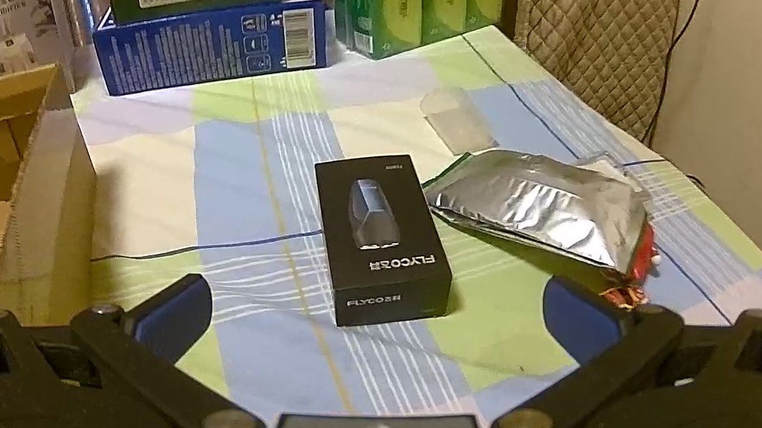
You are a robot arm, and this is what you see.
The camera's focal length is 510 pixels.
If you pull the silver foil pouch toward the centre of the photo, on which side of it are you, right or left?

left

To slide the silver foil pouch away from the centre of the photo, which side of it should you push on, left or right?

left

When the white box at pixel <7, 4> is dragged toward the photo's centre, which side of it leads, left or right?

right

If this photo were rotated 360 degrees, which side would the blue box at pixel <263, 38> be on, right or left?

left

